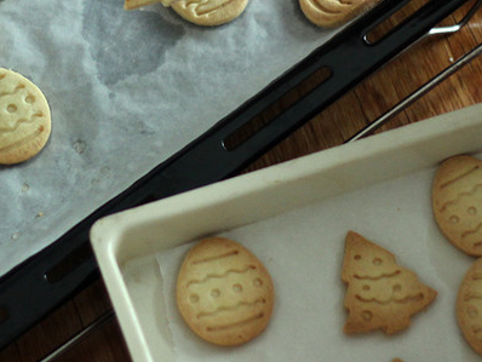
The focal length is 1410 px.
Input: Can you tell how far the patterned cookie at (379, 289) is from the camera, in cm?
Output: Approximately 59 cm.
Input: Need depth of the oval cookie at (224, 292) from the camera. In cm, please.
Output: Approximately 59 cm.
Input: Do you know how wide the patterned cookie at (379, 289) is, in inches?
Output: Approximately 2 in.
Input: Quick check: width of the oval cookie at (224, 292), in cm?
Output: Approximately 4 cm.
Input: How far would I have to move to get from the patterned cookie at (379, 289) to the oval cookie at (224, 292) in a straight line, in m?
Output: Approximately 0.07 m.
